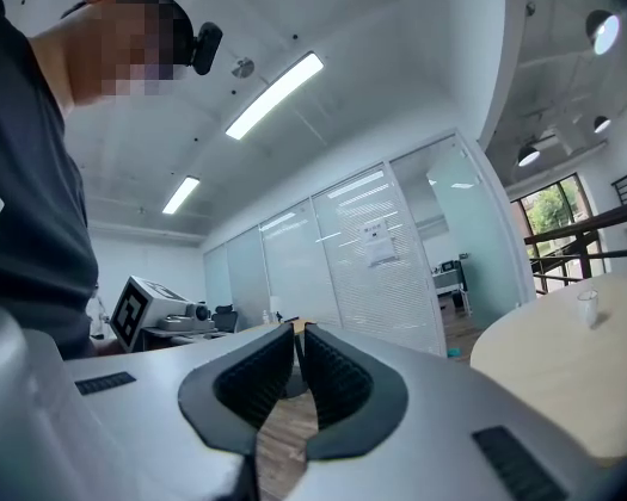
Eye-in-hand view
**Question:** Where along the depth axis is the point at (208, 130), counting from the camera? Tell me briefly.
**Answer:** The distance from the camera to the point at (208, 130) is 2.20 metres.

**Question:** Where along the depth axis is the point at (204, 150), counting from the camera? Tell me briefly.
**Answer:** The distance from the camera to the point at (204, 150) is 2.52 metres.

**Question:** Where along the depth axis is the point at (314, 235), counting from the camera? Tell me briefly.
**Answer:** The distance from the camera to the point at (314, 235) is 2.47 metres.

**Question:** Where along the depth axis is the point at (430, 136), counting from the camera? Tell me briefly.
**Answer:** The distance from the camera to the point at (430, 136) is 1.70 metres.

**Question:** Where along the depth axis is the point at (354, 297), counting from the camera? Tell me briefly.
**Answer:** The distance from the camera to the point at (354, 297) is 2.18 metres.

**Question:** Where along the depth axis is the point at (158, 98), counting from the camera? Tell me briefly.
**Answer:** The distance from the camera to the point at (158, 98) is 1.38 metres.

